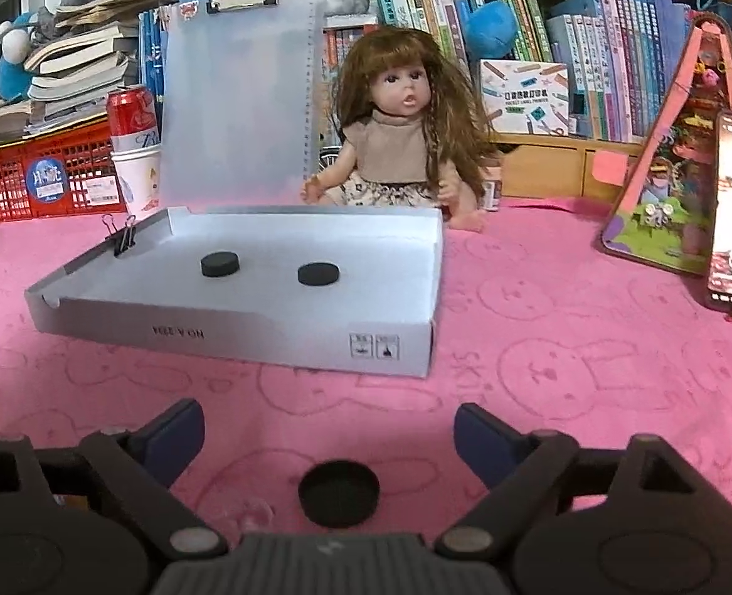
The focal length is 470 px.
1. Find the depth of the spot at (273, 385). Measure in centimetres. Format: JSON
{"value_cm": 25.1}
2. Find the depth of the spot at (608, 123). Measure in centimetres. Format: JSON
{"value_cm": 53.5}
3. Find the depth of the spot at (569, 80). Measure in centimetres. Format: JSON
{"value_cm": 52.7}
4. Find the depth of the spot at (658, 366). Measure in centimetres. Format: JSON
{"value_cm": 25.4}
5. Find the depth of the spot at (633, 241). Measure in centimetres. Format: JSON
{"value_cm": 40.0}
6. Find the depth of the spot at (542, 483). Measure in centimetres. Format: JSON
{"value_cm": 7.2}
